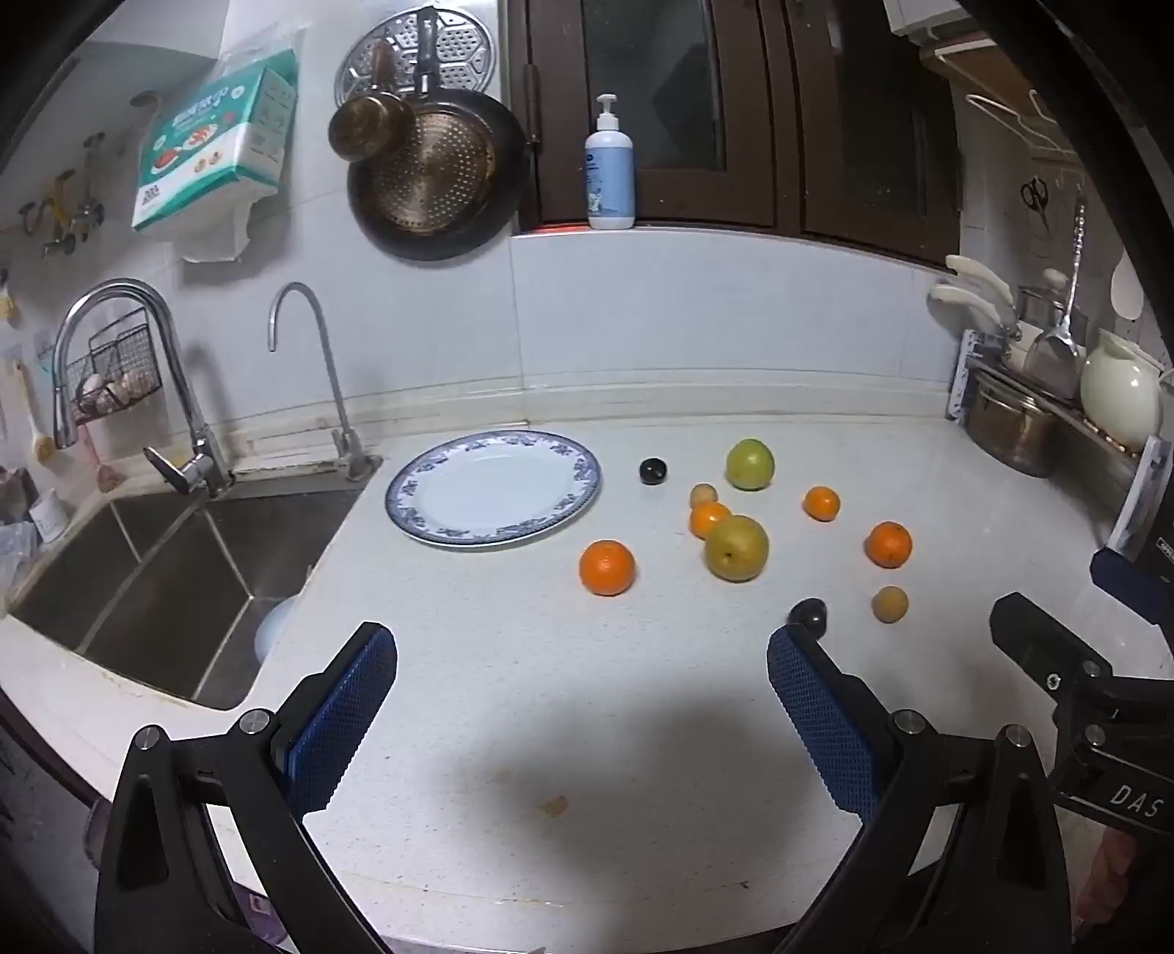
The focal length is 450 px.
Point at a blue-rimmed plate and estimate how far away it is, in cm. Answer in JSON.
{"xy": [486, 488], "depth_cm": 46.2}
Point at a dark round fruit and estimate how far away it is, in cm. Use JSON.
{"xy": [654, 468], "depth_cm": 44.5}
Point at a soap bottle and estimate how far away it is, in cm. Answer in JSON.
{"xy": [609, 166], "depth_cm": 44.0}
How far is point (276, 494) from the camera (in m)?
0.518
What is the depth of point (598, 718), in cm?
24.2
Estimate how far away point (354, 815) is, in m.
0.182
